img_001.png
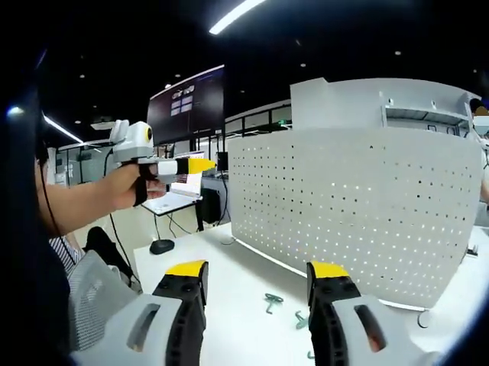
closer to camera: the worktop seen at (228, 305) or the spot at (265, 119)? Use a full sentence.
Comparing the worktop seen at (228, 305) and the spot at (265, 119), the smaller distance from the camera belongs to the worktop seen at (228, 305).
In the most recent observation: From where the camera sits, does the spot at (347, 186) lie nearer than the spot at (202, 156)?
Yes.
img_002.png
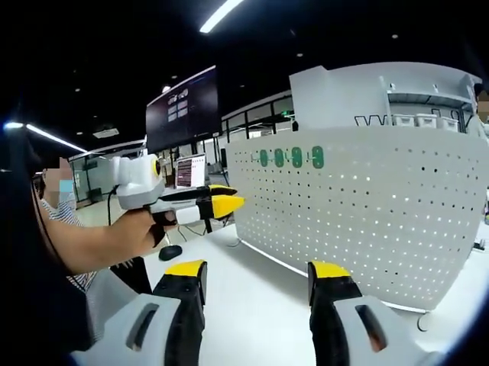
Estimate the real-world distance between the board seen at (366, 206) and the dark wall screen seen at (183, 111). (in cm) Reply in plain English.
Straight-line distance, the board seen at (366, 206) to the dark wall screen seen at (183, 111): 82.5 cm.
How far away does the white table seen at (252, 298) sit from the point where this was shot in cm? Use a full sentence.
Looking through the camera, the white table seen at (252, 298) is about 32.8 cm away.
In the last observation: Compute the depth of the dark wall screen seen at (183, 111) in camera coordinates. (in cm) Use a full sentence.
The range from the camera to the dark wall screen seen at (183, 111) is 68.5 cm.
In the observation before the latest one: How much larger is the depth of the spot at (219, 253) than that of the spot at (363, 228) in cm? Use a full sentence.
The camera's distance to the spot at (219, 253) is greater than its distance to the spot at (363, 228) by 24.7 cm.
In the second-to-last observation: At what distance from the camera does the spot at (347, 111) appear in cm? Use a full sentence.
Looking through the camera, the spot at (347, 111) is about 220.6 cm away.
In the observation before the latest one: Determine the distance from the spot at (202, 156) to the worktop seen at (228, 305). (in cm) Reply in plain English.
Straight-line distance, the spot at (202, 156) to the worktop seen at (228, 305): 69.0 cm.
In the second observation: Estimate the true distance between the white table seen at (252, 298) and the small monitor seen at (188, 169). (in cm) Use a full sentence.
The white table seen at (252, 298) and the small monitor seen at (188, 169) are 78.1 cm apart.
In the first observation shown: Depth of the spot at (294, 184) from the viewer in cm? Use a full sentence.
The estimated depth of the spot at (294, 184) from the camera is 37.4 cm.
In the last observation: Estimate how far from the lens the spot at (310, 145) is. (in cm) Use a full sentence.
The distance between the lens and the spot at (310, 145) is 30.5 cm.
